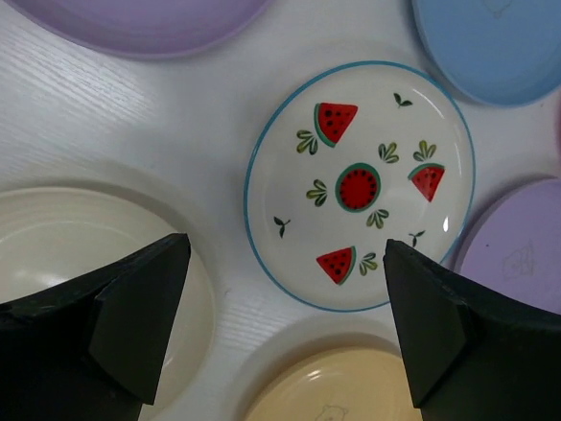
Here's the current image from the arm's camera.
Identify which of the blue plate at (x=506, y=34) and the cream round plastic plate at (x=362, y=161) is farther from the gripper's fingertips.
the blue plate

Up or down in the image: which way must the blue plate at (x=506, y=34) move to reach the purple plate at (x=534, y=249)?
down

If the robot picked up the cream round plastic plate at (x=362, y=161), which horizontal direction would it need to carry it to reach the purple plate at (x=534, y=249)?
right

